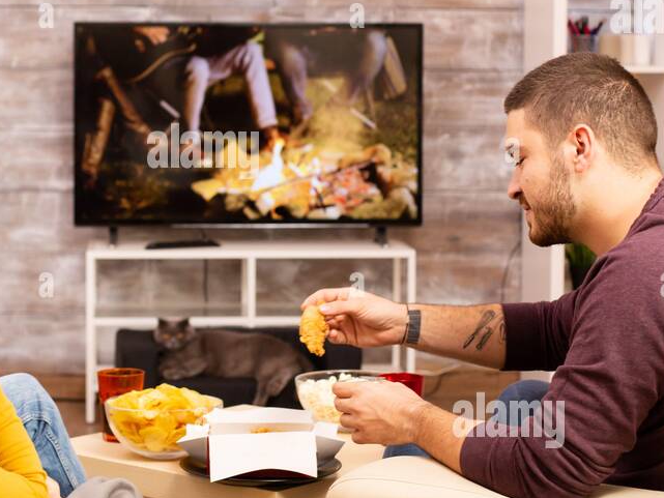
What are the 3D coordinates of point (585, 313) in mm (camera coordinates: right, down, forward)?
(333, 84, 1740)

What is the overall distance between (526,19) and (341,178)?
966mm

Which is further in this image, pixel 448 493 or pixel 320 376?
pixel 320 376

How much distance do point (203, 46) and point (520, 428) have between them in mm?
3278

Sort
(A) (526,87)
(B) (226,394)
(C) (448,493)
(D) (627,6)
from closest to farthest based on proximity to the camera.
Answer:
(C) (448,493), (A) (526,87), (B) (226,394), (D) (627,6)

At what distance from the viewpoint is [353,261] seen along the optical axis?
16.7ft

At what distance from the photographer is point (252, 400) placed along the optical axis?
4275 millimetres

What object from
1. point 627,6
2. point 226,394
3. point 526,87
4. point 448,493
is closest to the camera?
point 448,493

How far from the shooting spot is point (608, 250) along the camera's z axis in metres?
1.91

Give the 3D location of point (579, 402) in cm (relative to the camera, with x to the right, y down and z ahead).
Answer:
(31, 19, 168)

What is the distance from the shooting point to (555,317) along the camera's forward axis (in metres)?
2.32

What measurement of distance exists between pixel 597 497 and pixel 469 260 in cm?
349

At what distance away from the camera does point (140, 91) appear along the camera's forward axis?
4765mm

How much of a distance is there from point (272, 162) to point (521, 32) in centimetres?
112

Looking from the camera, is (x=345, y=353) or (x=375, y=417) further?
(x=345, y=353)

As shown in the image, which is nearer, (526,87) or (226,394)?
(526,87)

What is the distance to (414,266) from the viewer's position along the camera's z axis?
16.1ft

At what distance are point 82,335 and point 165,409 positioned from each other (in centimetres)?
292

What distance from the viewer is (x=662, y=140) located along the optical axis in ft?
15.9

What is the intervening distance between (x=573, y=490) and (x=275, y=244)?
3.38 m

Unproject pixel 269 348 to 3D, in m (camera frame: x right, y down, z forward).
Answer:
(-0.21, 0.33, 4.32)

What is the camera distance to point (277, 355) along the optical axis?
14.2 feet

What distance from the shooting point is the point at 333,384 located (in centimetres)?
207
